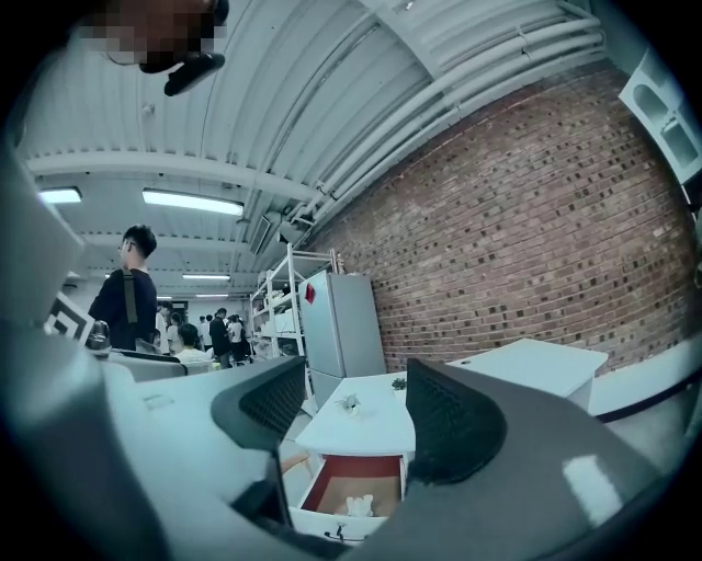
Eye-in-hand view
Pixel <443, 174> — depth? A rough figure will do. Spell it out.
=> one hundred twelve centimetres
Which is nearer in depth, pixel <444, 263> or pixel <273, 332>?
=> pixel <444, 263>
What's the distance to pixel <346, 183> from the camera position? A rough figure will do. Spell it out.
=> one hundred sixty-four centimetres
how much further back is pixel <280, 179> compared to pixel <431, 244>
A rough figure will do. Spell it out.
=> fifty-two centimetres
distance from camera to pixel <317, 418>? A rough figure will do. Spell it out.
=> fifty-three centimetres
